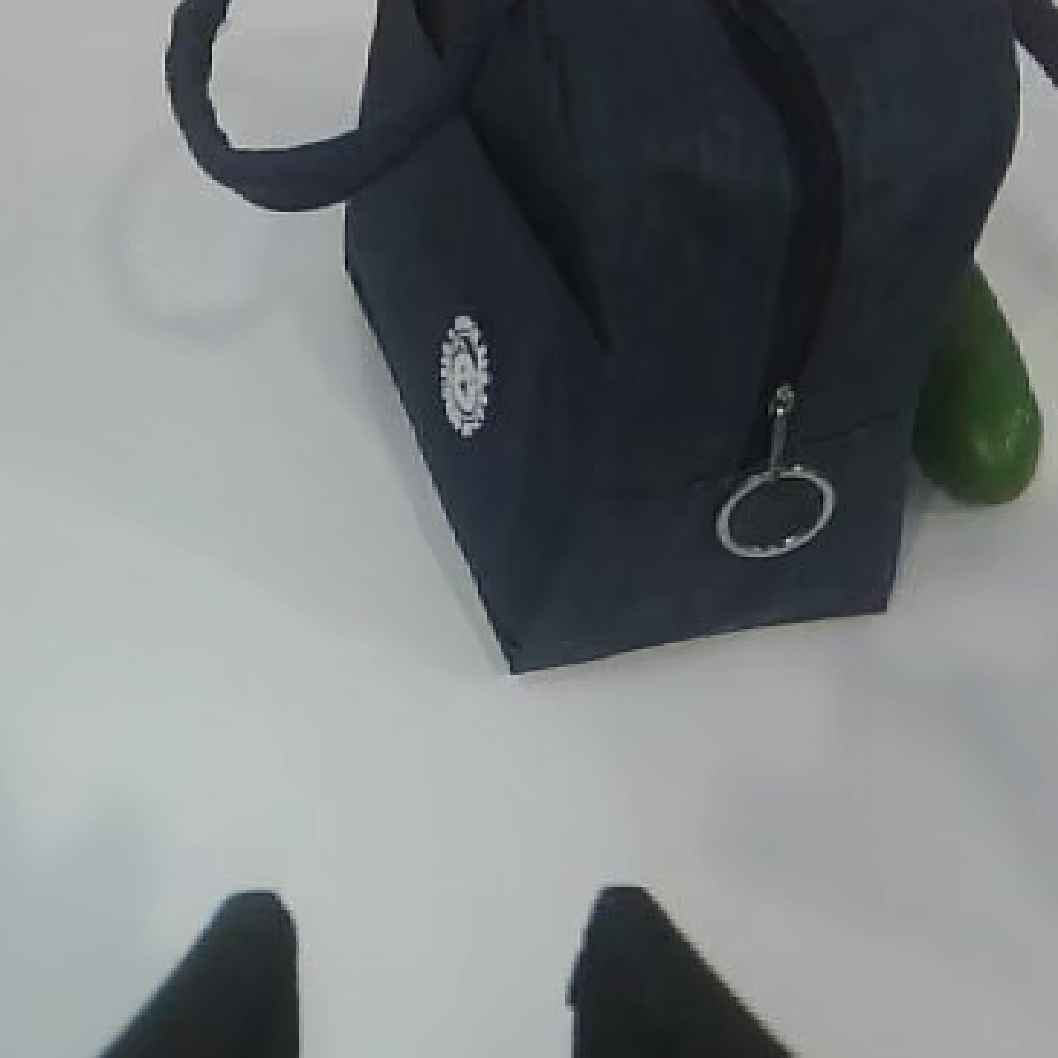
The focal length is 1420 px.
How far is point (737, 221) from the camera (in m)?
0.33
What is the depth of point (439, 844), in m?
0.42
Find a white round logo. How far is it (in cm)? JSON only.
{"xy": [465, 375], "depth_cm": 43.3}
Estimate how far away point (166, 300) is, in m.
0.57
